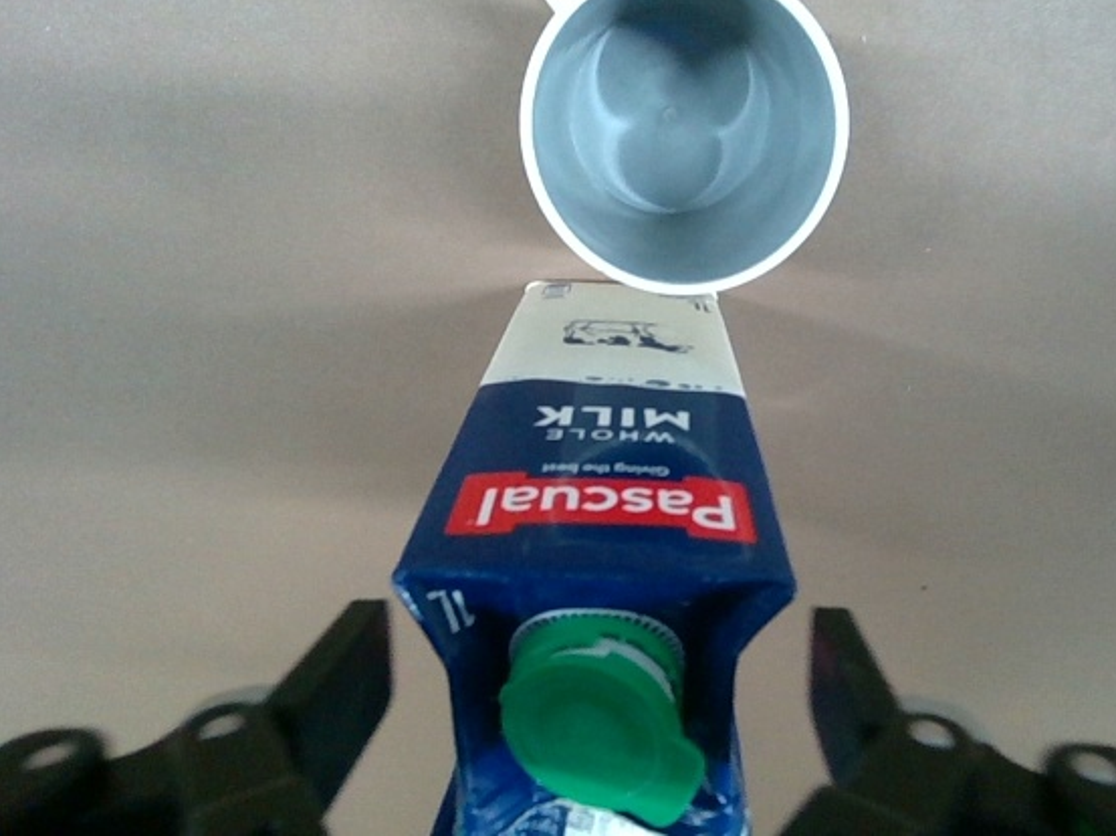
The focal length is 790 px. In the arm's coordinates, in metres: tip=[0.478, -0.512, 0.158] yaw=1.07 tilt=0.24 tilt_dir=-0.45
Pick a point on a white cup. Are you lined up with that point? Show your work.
White cup: at (687, 114)
Going straight down, the gripper lands at: (601, 655)
Offset right in the image ≈ 0.027 m
Offset up in the image ≈ 0.104 m
Image right, in the arm's axes = (cos(yaw), sin(yaw)) = (cos(1.07), sin(1.07)) = (0.480, 0.877)
Image up, in the arm's axes = (-sin(yaw), cos(yaw)) = (-0.877, 0.480)
Move = offset right · image right + offset up · image up = 0.027 · (0.480, 0.877) + 0.104 · (-0.877, 0.480) = (-0.078, 0.074) m
New position = tip + move = (0.478, -0.512) + (-0.078, 0.074) = (0.400, -0.438) m
Length of the move = √((-0.078)² + 0.074²) = 0.108 m
Lined up (within 0.02 m)? 0.108 ≥ 0.02, so no
